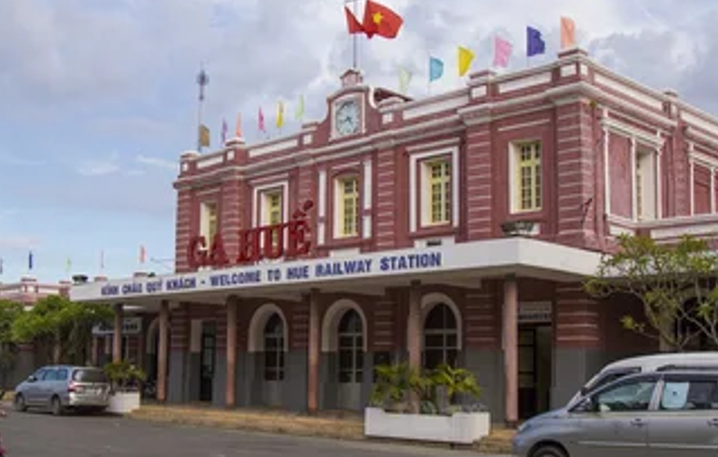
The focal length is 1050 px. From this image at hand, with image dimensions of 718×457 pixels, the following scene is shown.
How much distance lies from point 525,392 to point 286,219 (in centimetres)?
955

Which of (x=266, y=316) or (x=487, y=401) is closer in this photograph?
(x=487, y=401)

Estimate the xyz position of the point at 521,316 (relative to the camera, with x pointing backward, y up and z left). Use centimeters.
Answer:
(-2632, -217, -399)

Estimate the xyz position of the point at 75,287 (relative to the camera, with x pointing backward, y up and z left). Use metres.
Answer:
(-35.21, -2.00, 9.67)

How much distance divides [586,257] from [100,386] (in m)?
15.0

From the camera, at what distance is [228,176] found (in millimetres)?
35033

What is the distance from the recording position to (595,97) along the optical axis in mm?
25475

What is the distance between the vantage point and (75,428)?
24322 millimetres

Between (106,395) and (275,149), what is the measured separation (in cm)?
940

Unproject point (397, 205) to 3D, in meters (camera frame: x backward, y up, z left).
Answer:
(-29.54, 0.63, -1.05)

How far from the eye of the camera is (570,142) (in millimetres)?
25392

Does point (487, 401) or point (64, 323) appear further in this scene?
point (64, 323)

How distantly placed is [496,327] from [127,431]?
9.42 meters

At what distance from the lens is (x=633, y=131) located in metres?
26.9

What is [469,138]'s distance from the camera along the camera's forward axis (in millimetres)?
27584

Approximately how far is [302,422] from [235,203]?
10756 mm

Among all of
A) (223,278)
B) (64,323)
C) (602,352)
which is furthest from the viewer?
(64,323)

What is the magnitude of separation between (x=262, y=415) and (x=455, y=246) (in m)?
8.07

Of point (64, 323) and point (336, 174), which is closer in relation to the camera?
point (336, 174)

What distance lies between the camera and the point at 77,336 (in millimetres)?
39902

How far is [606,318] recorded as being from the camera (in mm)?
25381

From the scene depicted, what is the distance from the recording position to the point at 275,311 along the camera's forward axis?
32848 millimetres

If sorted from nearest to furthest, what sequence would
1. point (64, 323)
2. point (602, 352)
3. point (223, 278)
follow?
point (602, 352)
point (223, 278)
point (64, 323)
